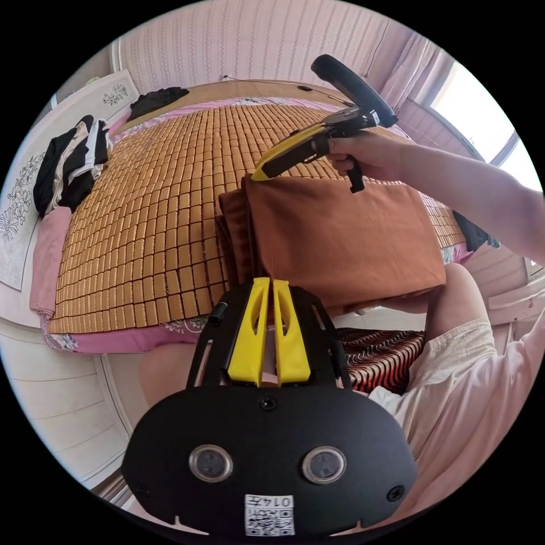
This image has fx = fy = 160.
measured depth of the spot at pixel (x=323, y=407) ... 0.044 m
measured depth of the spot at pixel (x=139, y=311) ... 0.235 m
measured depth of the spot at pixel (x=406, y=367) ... 0.263 m
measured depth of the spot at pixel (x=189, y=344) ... 0.257 m
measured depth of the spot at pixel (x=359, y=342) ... 0.440 m
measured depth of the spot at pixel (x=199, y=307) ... 0.252 m
